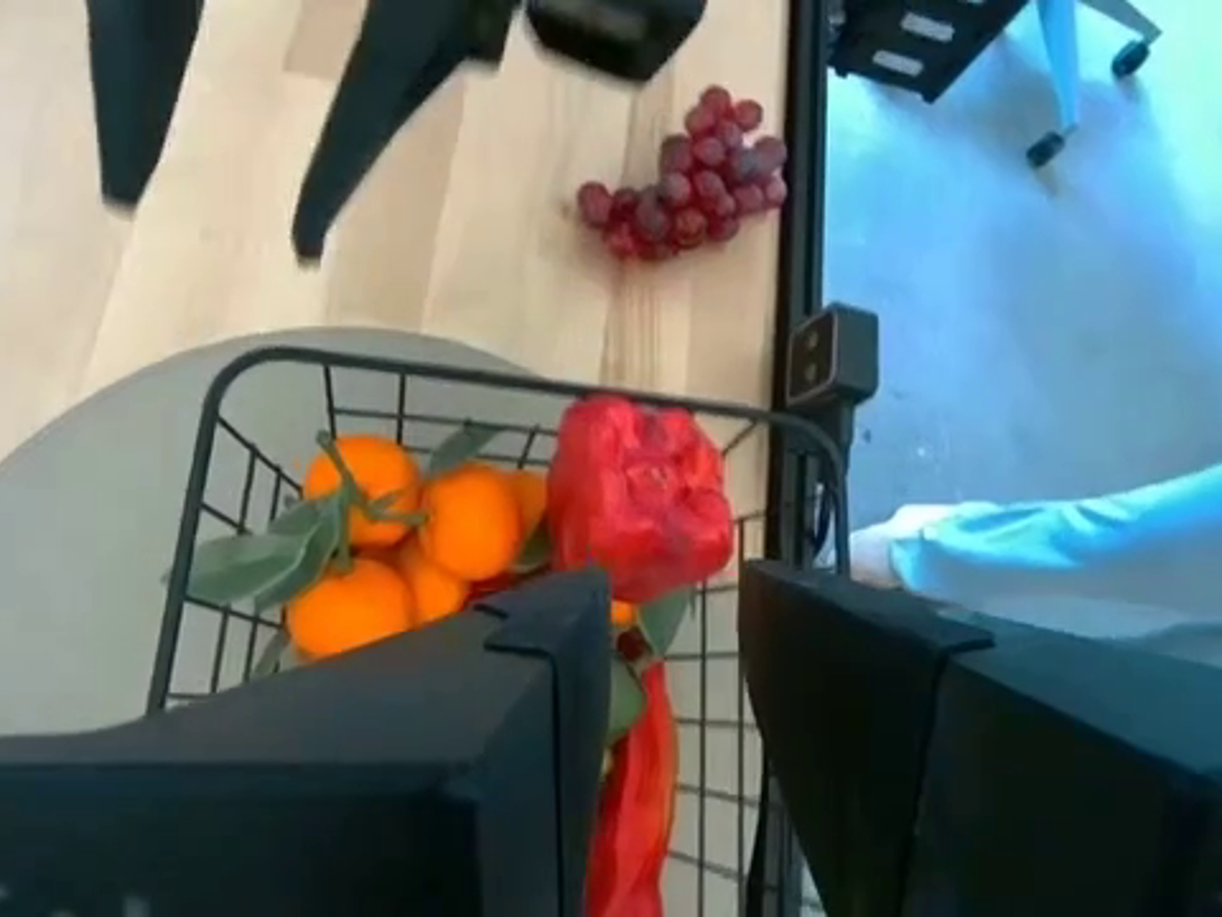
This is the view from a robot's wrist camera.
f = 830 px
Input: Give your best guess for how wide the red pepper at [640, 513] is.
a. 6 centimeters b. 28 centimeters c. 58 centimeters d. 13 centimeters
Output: a.
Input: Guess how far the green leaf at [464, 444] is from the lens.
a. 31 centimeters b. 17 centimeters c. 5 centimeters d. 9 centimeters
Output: a.
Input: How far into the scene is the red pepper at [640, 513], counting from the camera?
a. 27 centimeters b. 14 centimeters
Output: a.
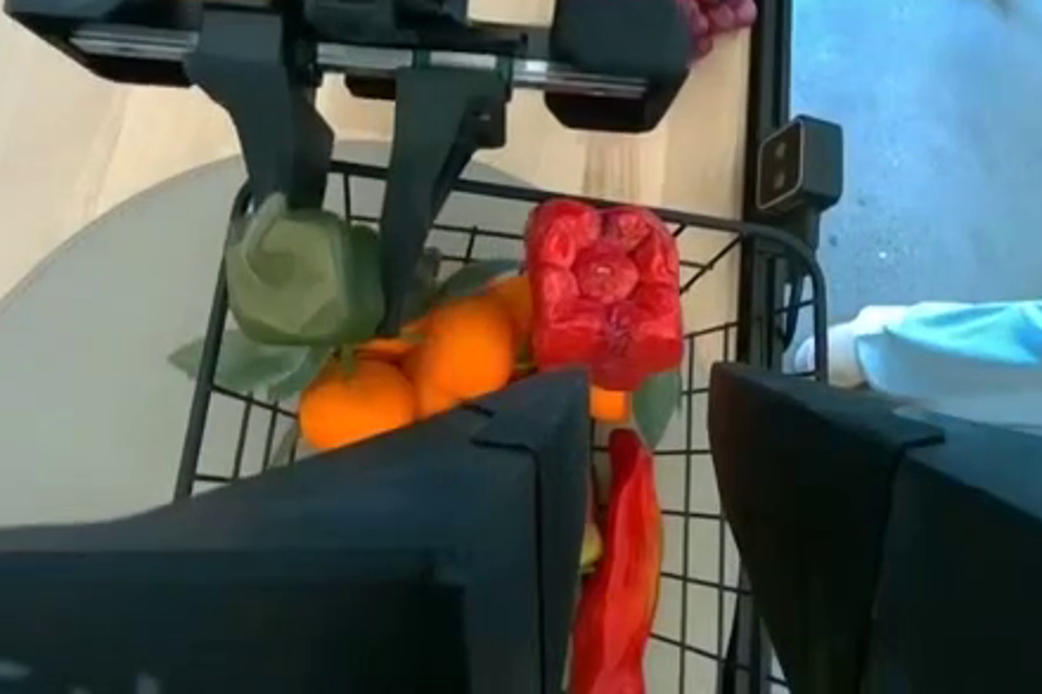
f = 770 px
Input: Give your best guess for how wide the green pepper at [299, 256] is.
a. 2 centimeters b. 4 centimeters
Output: b.
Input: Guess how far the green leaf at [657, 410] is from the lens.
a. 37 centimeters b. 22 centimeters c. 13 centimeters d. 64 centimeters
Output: a.
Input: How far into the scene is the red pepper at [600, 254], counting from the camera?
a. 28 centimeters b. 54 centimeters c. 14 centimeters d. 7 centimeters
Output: a.
